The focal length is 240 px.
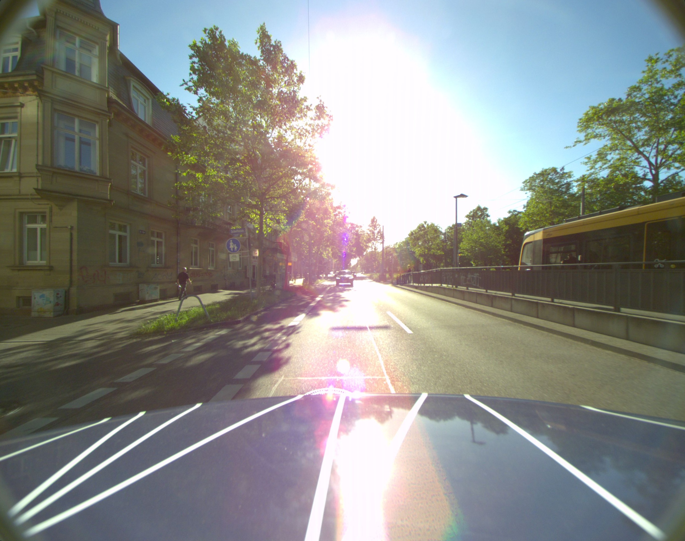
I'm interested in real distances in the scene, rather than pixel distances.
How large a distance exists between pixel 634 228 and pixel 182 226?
770 inches

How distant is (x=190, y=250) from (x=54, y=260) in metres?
6.38

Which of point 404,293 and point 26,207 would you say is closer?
point 26,207

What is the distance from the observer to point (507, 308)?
7.50 m

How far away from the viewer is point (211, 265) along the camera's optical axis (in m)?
17.2

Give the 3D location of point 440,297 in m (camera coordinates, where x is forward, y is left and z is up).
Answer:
(12.59, -5.04, -1.24)

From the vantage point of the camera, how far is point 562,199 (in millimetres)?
30111

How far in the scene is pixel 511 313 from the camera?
24.2ft

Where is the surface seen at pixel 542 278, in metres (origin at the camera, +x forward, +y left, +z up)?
(6.35, -5.26, -0.14)

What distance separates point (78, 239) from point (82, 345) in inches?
210

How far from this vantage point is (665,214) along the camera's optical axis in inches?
265

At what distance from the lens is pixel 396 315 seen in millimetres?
8566

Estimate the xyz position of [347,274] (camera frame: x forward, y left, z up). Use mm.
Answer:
(27679, -370, -148)

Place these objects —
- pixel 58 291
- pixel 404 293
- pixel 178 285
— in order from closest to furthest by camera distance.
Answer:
pixel 58 291
pixel 178 285
pixel 404 293

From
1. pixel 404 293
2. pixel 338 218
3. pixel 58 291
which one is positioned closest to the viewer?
pixel 58 291

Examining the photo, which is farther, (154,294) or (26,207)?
(154,294)

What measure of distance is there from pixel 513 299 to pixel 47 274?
631 inches

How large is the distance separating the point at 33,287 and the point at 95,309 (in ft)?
6.66

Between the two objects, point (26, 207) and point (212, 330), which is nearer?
point (212, 330)

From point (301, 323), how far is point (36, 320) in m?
9.24

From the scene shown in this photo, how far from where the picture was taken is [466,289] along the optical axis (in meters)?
10.3

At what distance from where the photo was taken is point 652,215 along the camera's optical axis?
7.01 metres

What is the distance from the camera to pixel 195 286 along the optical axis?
15.4 metres
